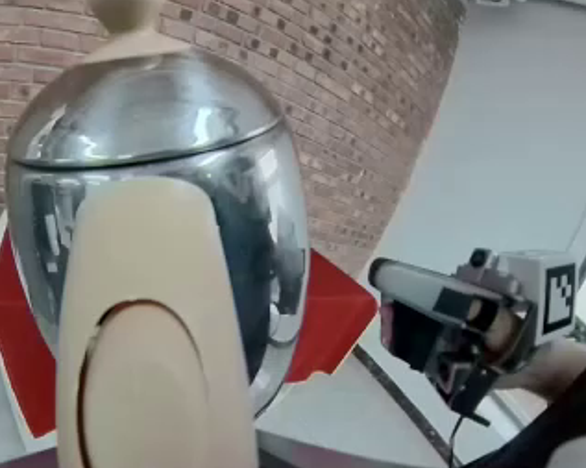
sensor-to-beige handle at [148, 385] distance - 49mm
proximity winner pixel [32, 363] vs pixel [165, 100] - pixel [165, 100]
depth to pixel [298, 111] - 1267mm
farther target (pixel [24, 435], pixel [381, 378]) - pixel [381, 378]
